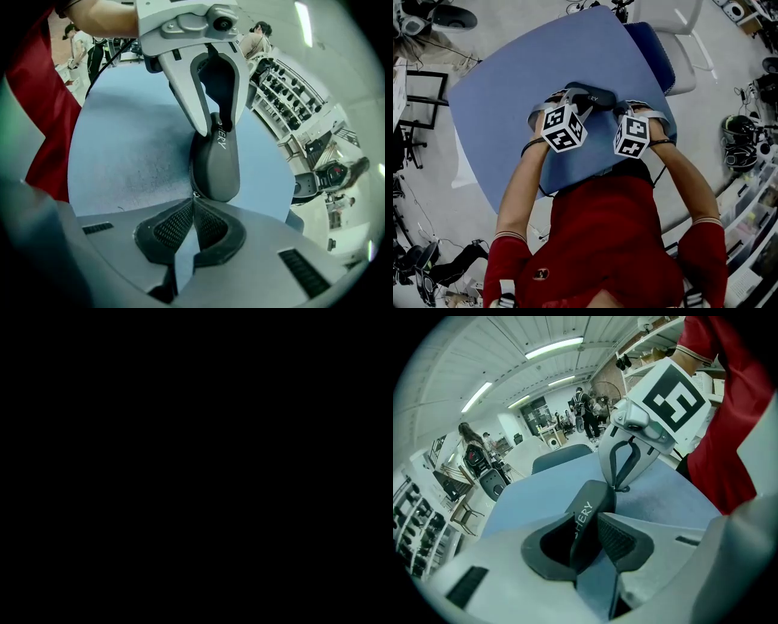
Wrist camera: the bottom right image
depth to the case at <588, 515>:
11 centimeters
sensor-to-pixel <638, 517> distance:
14 centimeters
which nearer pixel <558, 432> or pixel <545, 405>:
pixel <558, 432>
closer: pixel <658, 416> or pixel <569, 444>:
pixel <658, 416>
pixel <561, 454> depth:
40 centimeters
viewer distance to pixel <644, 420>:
8 centimeters
